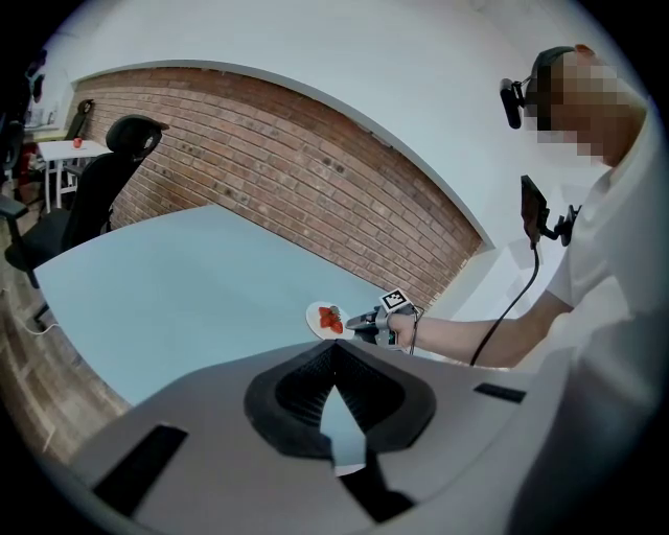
Depth estimate for the red brick wall at (313, 177), please. Answer in inches. Round it. Answer: 28 in
Compute the depth of the surface at (385, 301) in camera coordinates. Answer in inches. Round it. Answer: 16 in
Say the depth of the surface at (195, 248). Answer in inches. Round it. Answer: 15 in
Estimate the depth separation of the surface at (467, 195) relative to the surface at (441, 148). Answer in inches. Round it. Answer: 4 in
